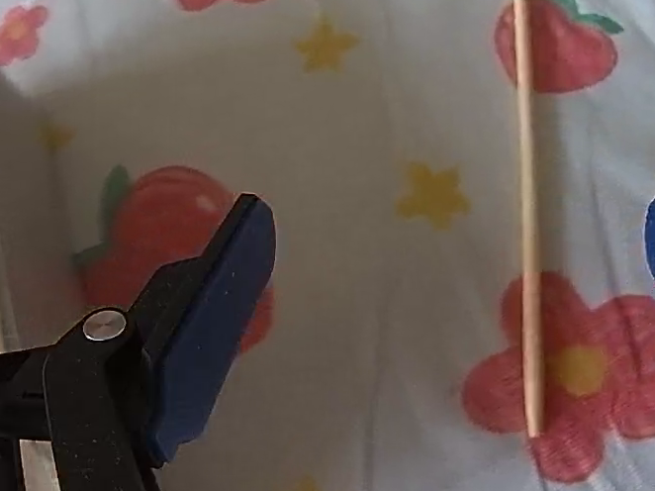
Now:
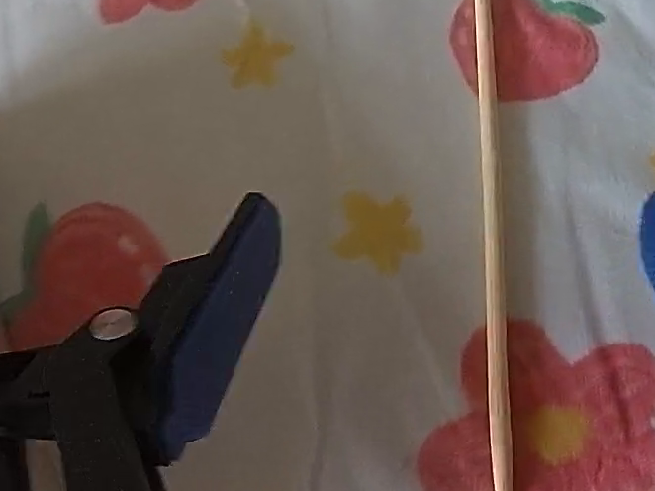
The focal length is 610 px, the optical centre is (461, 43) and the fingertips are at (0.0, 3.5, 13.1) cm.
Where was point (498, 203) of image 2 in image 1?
[533, 175]
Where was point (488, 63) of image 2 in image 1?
[526, 61]
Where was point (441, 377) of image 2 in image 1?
[484, 318]
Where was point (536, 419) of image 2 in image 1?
[563, 356]
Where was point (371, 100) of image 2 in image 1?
[427, 87]
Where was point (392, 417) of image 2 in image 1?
[441, 353]
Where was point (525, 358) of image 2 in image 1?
[554, 304]
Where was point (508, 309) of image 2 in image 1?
[541, 263]
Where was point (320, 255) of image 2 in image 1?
[382, 215]
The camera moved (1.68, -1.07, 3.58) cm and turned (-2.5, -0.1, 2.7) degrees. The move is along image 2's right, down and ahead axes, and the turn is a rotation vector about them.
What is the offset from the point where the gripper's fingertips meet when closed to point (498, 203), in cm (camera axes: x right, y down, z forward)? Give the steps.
Match in image 1: (533, 175)
Lens distortion: small
Without the rotation = (533, 175) rotated by (2.5, 0.1, -2.7) degrees = (539, 144)
Shift in y = 144 - 203 = -59 px
Pixels from centre = 144 - 43 = 101 px
Depth = (focal length · move down - pixels from centre · move ahead) / shift = (610 · (-1.07) - 101 · 3.58) / (-59) = (-652.7 - 361.58) / (-59) = -1014.28 / (-59) = 17.2 cm
Right of the camera ≈ 1.1 cm
Down from the camera ≈ 4.7 cm
Offset = (right, down, depth) - fingertips = (1.1, 4.7, 17.2) - (0.0, 3.5, 13.1) = (1.1, 1.2, 4.1) cm
Between the fingers? no
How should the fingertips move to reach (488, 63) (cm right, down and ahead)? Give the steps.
Match in image 1: (526, 61)
Lens distortion: small
Without the rotation = (526, 61) rotated by (2.5, 0.1, -2.7) degrees = (527, 31)
Shift in x = 527 - 488 = 39 px
Pixels from centre = 527 - 461 = 66 px
Depth = (focal length · move right - pixels from centre · move ahead) / shift = (610 · 1.68 - 66 · 3.58) / 39 = (1024.8 - 236.28) / 39 = 788.52 / 39 = 20.2 cm
Right of the camera = (x - centre x) · depth / focal length = (488 - 461) · 20.2 / 610 = 0.9 cm
Down from the camera = (y - centre y) · depth / focal length = (63 - 43) · 20.2 / 610 = 0.7 cm
Offset = (right, down, depth) - fingertips = (0.9, 0.7, 20.2) - (0.0, 3.5, 13.1) = (0.9, -2.8, 7.1) cm
Between the fingers? no
